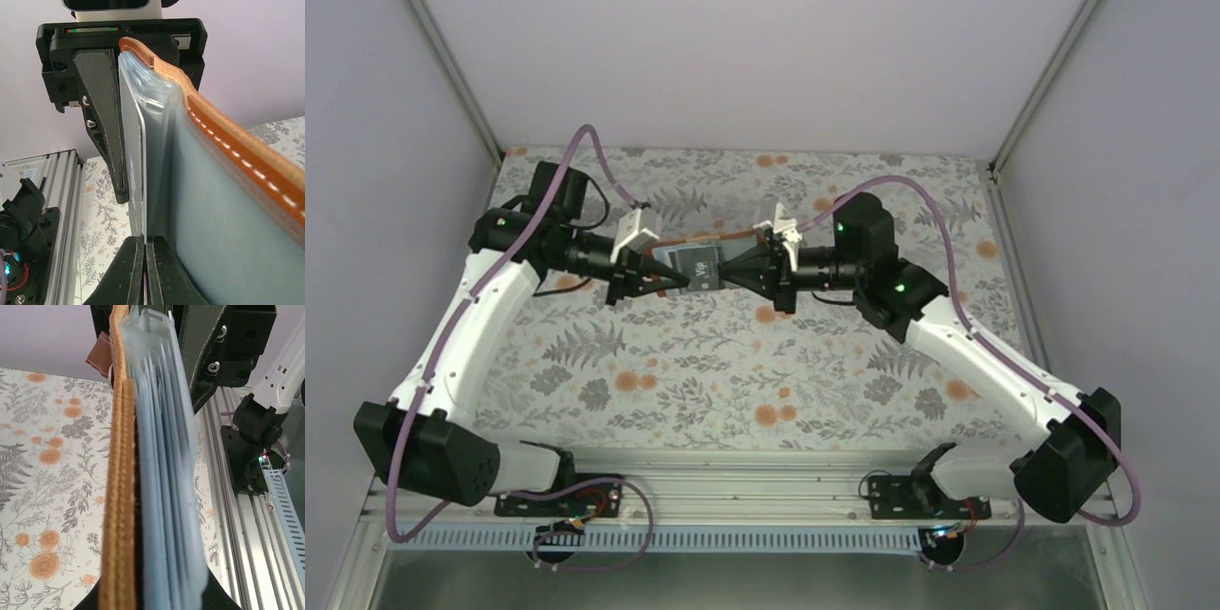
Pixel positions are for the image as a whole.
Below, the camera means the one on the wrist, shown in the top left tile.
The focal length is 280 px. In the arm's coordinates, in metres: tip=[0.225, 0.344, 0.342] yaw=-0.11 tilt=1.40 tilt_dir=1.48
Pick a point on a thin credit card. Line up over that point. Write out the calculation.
Thin credit card: pixel (142, 181)
Going straight down, the gripper lands at: (148, 250)
Gap right in the picture ≈ 0.001 m
Gap up in the picture ≈ 0.008 m
Picture right, in the arm's axes = (cos(yaw), sin(yaw)) = (cos(-0.11), sin(-0.11)) = (0.994, -0.110)
Picture up, in the arm's axes = (-sin(yaw), cos(yaw)) = (0.110, 0.994)
Move = gap right × picture right + gap up × picture up = 0.001 × (0.994, -0.110) + 0.008 × (0.110, 0.994) = (0.002, 0.008) m
Goal = tip + move = (0.225, 0.344) + (0.002, 0.008) = (0.227, 0.352) m
Distance to move = √(0.002² + 0.008²) = 0.008 m
Lined up before moving (within 0.02 m)? 0.008 < 0.02, so yes
